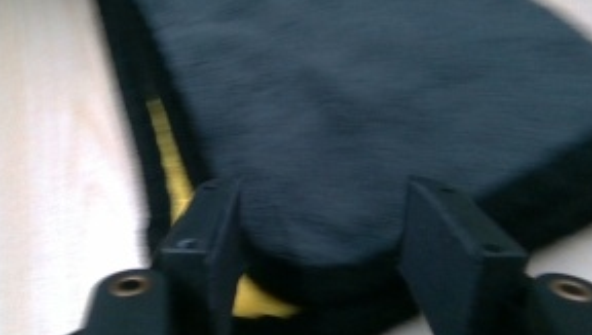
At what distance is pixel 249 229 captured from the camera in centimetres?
11.6

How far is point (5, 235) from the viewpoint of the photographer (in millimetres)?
147

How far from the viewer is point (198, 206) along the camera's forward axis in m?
0.083

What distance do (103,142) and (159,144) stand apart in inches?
1.10

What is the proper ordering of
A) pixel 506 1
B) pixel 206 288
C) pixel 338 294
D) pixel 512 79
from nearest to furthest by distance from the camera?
1. pixel 206 288
2. pixel 338 294
3. pixel 512 79
4. pixel 506 1

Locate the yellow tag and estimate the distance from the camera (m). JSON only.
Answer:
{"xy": [173, 171], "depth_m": 0.143}

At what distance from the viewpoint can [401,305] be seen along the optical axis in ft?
0.396

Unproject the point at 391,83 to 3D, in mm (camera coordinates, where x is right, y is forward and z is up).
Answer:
(33, 159, 30)

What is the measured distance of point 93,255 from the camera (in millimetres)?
141

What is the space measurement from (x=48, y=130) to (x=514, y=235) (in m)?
0.169

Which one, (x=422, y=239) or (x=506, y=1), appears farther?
(x=506, y=1)

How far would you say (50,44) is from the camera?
0.203 meters

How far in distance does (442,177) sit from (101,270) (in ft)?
0.350

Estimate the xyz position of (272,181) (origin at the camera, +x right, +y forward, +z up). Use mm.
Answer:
(-7, 130, -4)

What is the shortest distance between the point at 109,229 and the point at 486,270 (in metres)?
0.120

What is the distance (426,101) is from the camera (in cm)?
15.3

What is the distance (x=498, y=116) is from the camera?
14.6cm

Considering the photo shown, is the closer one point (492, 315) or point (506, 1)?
point (492, 315)
